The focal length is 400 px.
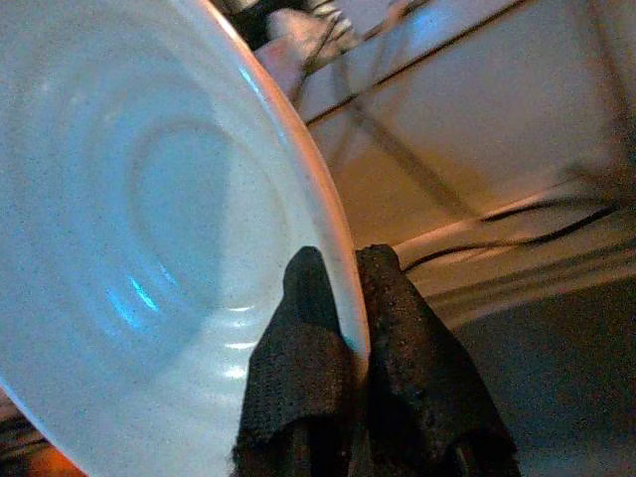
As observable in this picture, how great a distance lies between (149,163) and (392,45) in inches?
10.13

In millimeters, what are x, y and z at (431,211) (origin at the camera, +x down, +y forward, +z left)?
(-21, 390, -113)

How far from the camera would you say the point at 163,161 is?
0.422ft

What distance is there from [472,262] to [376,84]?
19.1 cm

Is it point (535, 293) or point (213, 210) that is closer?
point (213, 210)

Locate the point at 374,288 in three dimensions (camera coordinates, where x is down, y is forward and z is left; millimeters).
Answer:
(10, 71, -10)

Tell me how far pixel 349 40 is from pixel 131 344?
286mm

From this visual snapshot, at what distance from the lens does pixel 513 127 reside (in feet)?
1.106

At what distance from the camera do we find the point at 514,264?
1.150 ft

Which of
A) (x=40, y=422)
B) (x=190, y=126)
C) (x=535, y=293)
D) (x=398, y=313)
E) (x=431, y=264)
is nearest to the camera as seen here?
(x=398, y=313)

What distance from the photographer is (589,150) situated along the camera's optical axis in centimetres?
32.4

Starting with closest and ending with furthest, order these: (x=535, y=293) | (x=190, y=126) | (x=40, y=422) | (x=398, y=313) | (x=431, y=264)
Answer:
1. (x=398, y=313)
2. (x=190, y=126)
3. (x=40, y=422)
4. (x=535, y=293)
5. (x=431, y=264)

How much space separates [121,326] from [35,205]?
2.19 inches

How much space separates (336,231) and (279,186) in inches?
1.97

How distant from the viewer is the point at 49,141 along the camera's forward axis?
13.7cm

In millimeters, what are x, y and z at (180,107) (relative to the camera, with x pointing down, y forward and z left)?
(-35, 113, 39)

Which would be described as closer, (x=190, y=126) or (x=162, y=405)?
(x=190, y=126)

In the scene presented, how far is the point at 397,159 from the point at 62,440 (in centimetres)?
32.3

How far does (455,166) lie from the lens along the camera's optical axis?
1.197 feet

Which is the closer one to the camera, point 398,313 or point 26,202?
point 398,313

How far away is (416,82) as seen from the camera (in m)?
0.344

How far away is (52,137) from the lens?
0.136m

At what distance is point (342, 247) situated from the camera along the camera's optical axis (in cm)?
6.1
